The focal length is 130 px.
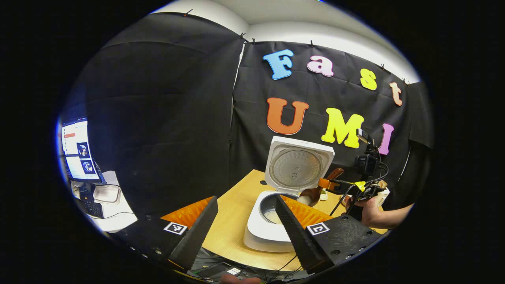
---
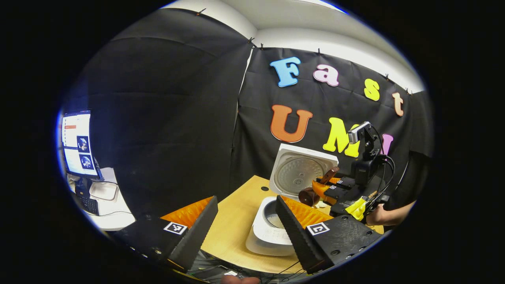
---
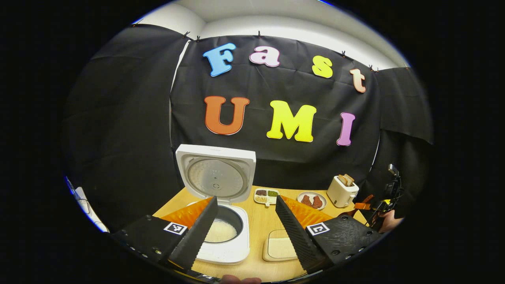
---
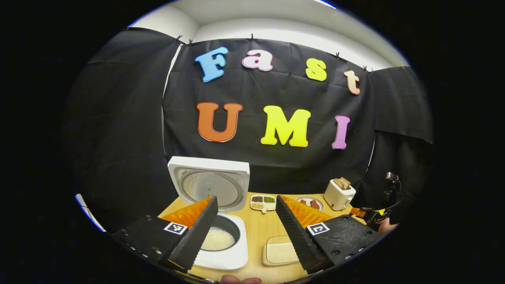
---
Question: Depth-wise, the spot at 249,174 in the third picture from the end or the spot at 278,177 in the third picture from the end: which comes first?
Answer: Comparing the spot at 249,174 in the third picture from the end and the spot at 278,177 in the third picture from the end, the smaller distance from the camera belongs to the spot at 278,177 in the third picture from the end.

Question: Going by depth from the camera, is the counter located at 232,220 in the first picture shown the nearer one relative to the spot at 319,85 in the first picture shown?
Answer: Yes.

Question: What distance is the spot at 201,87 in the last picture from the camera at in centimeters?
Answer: In camera coordinates, the spot at 201,87 in the last picture has a depth of 77.5 centimetres.

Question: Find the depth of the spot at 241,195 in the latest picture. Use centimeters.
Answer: The camera sees the spot at 241,195 in the latest picture at a depth of 34.4 centimetres.

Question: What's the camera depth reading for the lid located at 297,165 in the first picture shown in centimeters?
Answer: Relative to the camera, the lid located at 297,165 in the first picture shown sits at a depth of 41.9 centimetres.

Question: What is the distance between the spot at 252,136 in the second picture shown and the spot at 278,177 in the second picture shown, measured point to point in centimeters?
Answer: Between the spot at 252,136 in the second picture shown and the spot at 278,177 in the second picture shown, the distance is 59.6 centimetres.

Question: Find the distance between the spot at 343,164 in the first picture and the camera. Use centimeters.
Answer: The estimated depth of the spot at 343,164 in the first picture from the camera is 77.8 centimetres.

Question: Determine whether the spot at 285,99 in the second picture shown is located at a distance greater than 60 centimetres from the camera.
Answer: Yes.

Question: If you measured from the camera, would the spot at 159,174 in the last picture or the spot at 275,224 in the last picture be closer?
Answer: In the depth comparison of the spot at 159,174 in the last picture and the spot at 275,224 in the last picture, the closer one is the spot at 275,224 in the last picture.

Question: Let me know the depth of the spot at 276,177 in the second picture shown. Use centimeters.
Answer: The distance from the camera to the spot at 276,177 in the second picture shown is 45.0 centimetres.

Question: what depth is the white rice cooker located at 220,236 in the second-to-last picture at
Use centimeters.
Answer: The z-distance from the camera to the white rice cooker located at 220,236 in the second-to-last picture is 31.1 centimetres.

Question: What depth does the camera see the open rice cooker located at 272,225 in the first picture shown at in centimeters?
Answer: Measured from the camera, the open rice cooker located at 272,225 in the first picture shown is 27.8 centimetres away.

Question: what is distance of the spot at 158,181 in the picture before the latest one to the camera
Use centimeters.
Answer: The photo places the spot at 158,181 in the picture before the latest one at a depth of 71.5 centimetres.

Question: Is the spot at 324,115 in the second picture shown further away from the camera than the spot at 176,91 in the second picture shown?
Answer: Yes.

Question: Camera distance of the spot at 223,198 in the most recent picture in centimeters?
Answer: The z-distance from the camera to the spot at 223,198 in the most recent picture is 35.4 centimetres.

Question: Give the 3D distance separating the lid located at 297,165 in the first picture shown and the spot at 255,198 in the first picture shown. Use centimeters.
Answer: In the real scene, the lid located at 297,165 in the first picture shown and the spot at 255,198 in the first picture shown are separated by 31.5 centimetres, point to point.

